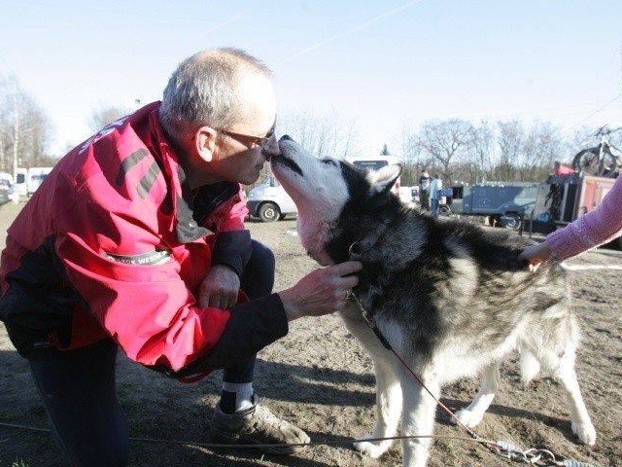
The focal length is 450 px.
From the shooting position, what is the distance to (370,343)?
2.50 meters

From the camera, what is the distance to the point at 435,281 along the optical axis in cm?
238

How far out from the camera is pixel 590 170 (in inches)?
655

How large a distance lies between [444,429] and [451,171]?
55.0 m

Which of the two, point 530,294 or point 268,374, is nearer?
point 530,294

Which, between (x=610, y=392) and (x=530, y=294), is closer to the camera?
(x=530, y=294)

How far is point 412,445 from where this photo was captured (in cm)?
229

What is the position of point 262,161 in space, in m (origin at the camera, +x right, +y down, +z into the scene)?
(-0.24, -0.36, 2.27)

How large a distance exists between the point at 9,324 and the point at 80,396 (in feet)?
1.62

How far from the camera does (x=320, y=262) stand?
2.57 m

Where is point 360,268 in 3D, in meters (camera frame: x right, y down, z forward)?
(0.24, 0.17, 2.26)

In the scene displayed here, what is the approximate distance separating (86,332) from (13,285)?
15.0 inches

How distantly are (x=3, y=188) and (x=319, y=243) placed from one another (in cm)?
2401

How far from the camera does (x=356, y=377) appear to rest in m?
3.58

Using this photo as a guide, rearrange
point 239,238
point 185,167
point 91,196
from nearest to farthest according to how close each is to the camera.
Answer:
point 91,196, point 185,167, point 239,238

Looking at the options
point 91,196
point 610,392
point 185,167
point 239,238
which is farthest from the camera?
point 610,392

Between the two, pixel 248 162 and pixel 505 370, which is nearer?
pixel 248 162

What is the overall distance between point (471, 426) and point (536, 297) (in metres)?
0.94

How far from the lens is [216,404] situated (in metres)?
3.02

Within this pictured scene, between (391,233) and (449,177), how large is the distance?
179 feet

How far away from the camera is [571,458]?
263 centimetres

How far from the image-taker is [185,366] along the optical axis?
174 cm

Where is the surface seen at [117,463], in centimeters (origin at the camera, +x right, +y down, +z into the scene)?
(-94, 112, 220)
